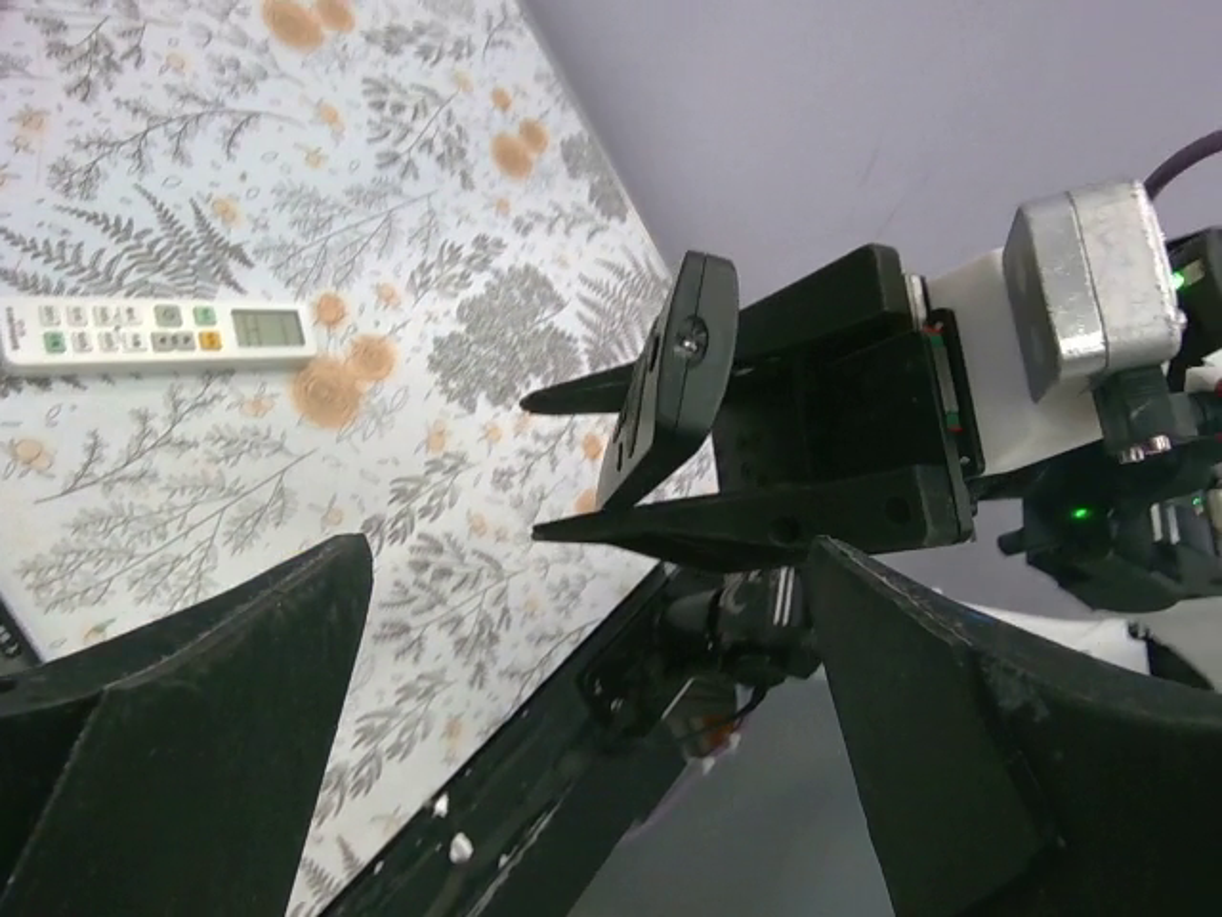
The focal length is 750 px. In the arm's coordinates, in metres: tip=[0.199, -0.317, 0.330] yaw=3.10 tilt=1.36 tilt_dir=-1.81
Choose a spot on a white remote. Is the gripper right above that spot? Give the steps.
White remote: at (52, 335)
Spot straight below the gripper: (162, 686)
Offset right in the image ≈ -0.086 m
Offset up in the image ≈ 0.150 m
Image right, in the arm's axes = (cos(yaw), sin(yaw)) = (cos(3.10), sin(3.10)) = (-0.999, 0.042)
Image up, in the arm's axes = (-sin(yaw), cos(yaw)) = (-0.042, -0.999)
Move = offset right · image right + offset up · image up = -0.086 · (-0.999, 0.042) + 0.150 · (-0.042, -0.999) = (0.080, -0.153) m
Goal = tip + move = (0.199, -0.317) + (0.080, -0.153) = (0.279, -0.470) m
Distance to move = √(0.080² + (-0.153)²) = 0.173 m
Lined up (within 0.02 m)? 0.173 ≥ 0.02, so no
